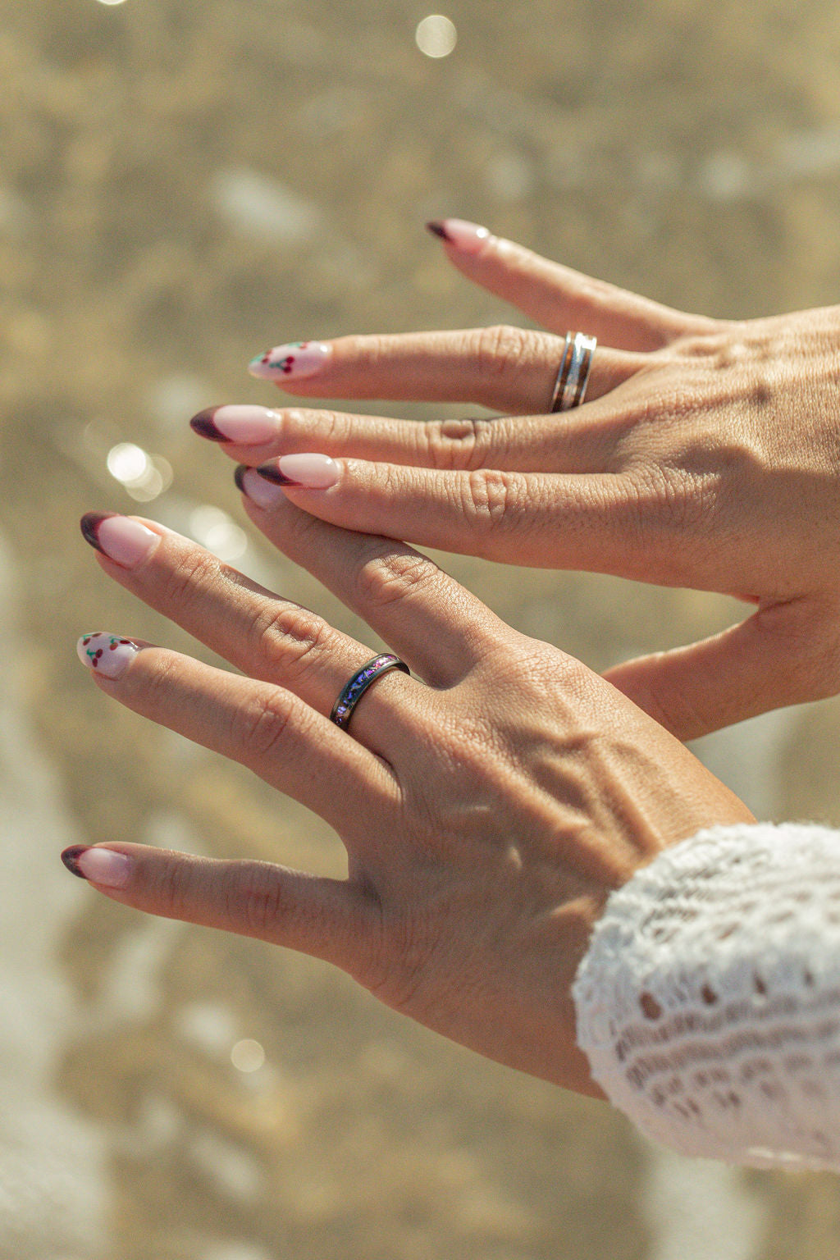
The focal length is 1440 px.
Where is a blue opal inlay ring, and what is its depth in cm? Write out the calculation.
Position in the image: (362, 686)
Edges: (330, 721), (392, 657)
Apparent span = √((392 - 330)² + (721 - 657)²) = 89 px
True span ≈ 1.8 cm
Depth = focal length · true span / apparent span = 1440 · 1.8 / 89 = 29.1 cm
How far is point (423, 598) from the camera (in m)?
0.300
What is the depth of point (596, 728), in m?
0.283
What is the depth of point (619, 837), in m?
0.268
